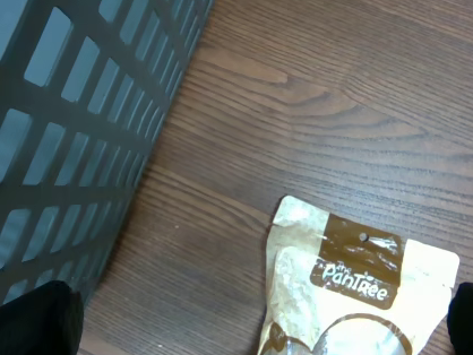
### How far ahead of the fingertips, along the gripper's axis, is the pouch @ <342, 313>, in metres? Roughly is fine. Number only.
0.15

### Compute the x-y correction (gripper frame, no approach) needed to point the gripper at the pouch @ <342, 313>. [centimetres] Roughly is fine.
right by 7; down by 16

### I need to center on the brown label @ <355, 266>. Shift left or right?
right

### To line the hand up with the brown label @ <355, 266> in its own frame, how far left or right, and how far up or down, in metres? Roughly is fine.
right by 0.09; down by 0.13

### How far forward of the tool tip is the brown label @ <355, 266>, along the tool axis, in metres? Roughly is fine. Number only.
0.17

